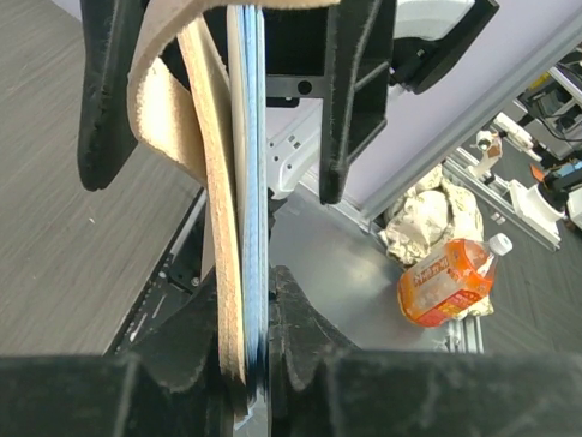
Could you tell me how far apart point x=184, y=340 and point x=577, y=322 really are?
12.8 feet
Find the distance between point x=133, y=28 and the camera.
0.5 feet
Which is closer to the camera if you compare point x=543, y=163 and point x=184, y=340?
point x=184, y=340
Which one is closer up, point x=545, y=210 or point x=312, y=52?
point x=312, y=52
